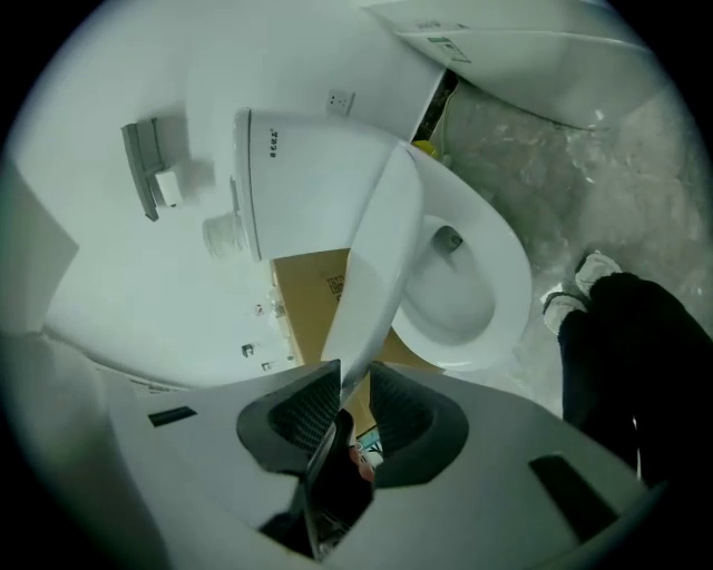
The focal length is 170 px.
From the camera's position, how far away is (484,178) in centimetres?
46.4

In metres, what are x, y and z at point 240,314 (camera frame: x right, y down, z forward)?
(-0.817, 0.240, 1.032)

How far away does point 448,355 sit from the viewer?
314mm

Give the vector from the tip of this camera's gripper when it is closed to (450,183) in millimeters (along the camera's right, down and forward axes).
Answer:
(159, -211, 122)

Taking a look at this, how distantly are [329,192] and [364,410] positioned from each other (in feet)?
2.006

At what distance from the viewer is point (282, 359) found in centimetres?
250.3

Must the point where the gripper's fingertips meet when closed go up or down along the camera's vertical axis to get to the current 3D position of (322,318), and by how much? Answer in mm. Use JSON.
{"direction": "down", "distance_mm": 86}

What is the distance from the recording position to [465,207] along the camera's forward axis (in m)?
0.224

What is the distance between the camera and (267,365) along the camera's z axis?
2.363 metres

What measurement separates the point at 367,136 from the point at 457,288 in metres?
0.426

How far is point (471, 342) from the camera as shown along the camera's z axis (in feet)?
0.894

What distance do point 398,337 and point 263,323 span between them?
1164 mm

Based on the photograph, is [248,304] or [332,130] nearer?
[332,130]

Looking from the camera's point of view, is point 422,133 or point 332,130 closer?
point 332,130

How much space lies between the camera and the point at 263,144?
210 millimetres

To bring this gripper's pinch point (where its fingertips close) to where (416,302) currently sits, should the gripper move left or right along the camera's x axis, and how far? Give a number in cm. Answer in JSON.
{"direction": "right", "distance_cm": 17.1}

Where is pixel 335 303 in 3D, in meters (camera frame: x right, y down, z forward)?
(-0.079, 0.088, 0.640)

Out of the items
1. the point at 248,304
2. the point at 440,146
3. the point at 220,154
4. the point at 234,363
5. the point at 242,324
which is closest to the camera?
the point at 220,154

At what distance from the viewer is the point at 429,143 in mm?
581

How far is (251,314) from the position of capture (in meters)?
0.883

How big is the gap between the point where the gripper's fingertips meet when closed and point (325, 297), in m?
0.547

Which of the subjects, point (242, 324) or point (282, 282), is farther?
point (242, 324)

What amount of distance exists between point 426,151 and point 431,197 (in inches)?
21.78

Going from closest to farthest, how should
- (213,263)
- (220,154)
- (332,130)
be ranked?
(332,130), (220,154), (213,263)

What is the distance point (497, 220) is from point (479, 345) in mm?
214

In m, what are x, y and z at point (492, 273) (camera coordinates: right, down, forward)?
(0.210, -0.011, 0.217)

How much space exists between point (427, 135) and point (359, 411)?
3.584ft
